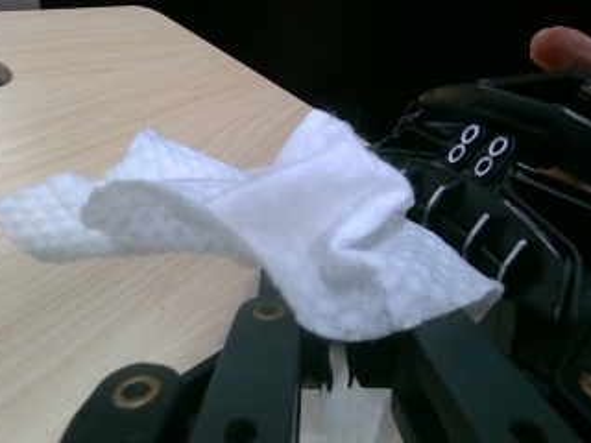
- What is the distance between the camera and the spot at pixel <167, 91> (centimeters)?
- Roughly 35.8 centimeters.
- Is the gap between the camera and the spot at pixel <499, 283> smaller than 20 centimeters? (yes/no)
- Yes.
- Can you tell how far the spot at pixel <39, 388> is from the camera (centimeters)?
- Roughly 16.2 centimeters.
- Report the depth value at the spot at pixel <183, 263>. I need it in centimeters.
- Roughly 23.3 centimeters.
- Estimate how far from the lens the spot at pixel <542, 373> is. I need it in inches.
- Roughly 3.2 inches.
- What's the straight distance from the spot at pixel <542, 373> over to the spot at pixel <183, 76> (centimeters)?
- Roughly 38.5 centimeters.
